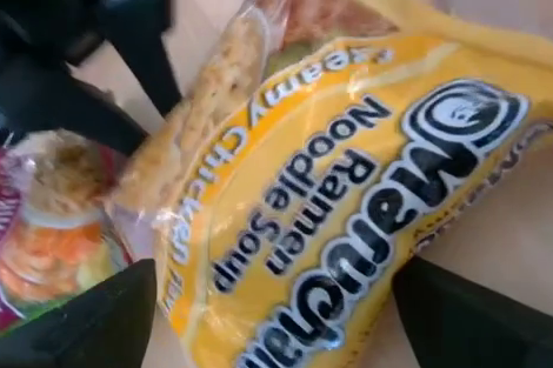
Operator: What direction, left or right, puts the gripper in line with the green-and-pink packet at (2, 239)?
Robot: left
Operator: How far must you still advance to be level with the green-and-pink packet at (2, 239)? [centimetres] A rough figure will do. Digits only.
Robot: 5
